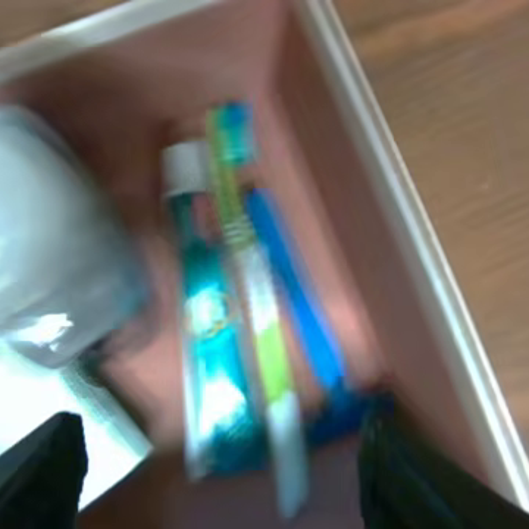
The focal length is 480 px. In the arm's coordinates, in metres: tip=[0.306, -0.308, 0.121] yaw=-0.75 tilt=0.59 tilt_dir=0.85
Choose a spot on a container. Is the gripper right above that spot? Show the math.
Container: at (125, 72)
Spot straight below the gripper: (210, 379)
Error right in the image ≈ -0.033 m
Error up in the image ≈ 0.114 m
Image right, in the arm's axes = (cos(yaw), sin(yaw)) = (cos(-0.75), sin(-0.75)) = (0.732, -0.682)
Image up, in the arm's axes = (-sin(yaw), cos(yaw)) = (0.682, 0.732)
Move = error right × image right + error up × image up = -0.033 × (0.732, -0.682) + 0.114 × (0.682, 0.732) = (0.054, 0.106) m
New position = tip + move = (0.306, -0.308) + (0.054, 0.106) = (0.360, -0.202) m
Distance to move = √(0.054² + 0.106²) = 0.119 m
Lined up (within 0.02 m)? 0.119 ≥ 0.02, so no
